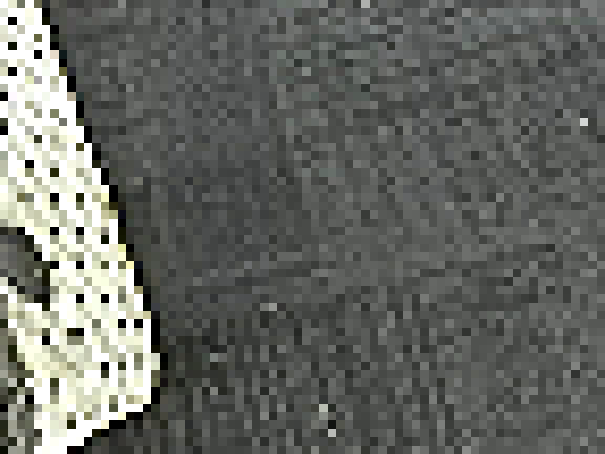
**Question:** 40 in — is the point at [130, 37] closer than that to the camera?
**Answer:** Yes.

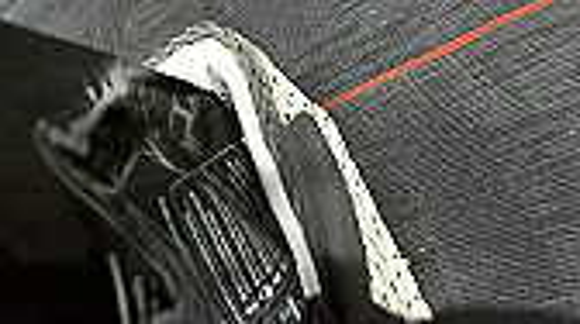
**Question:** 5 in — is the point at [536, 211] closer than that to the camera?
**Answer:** No.

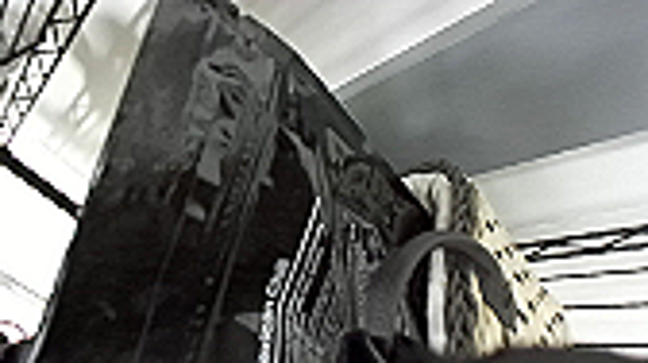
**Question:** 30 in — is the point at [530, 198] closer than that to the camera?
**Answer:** Yes.

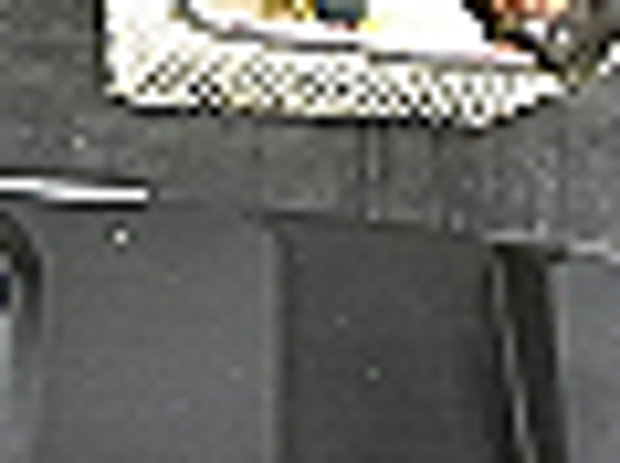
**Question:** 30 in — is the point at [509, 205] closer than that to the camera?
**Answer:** No.

